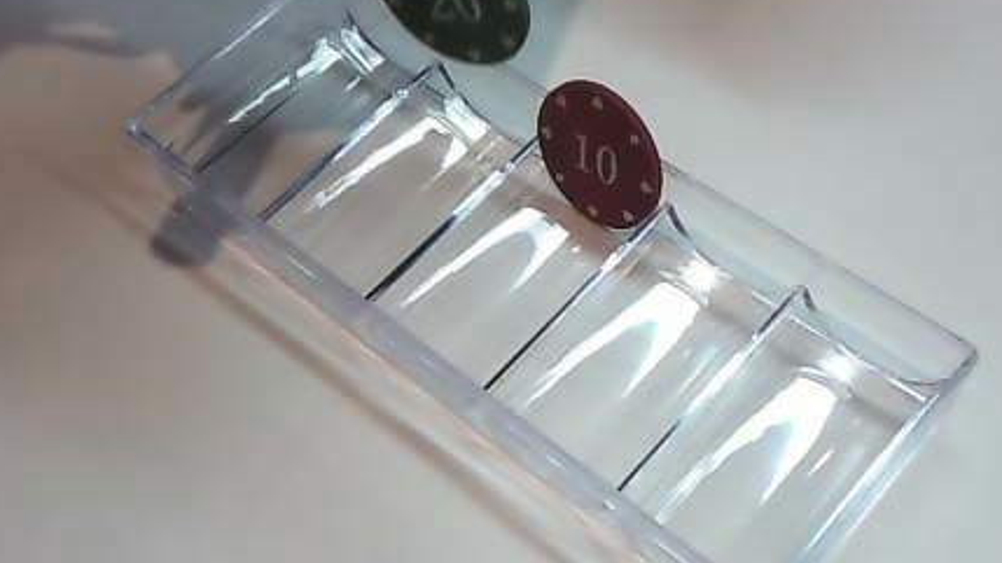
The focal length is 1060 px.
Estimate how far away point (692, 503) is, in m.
0.24
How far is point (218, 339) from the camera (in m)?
0.27
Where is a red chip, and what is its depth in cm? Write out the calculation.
Position in the image: (601, 153)
Edges: (565, 83), (635, 223)
Apparent span = sqrt((635 - 565)**2 + (223 - 83)**2) = 157 px
Actual span ~ 3.7 cm
Depth = focal length * actual span / apparent span = 1060 * 3.7 / 157 = 25.0 cm
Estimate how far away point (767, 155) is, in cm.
28.0
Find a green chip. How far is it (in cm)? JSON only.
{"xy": [470, 12], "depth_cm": 24.9}
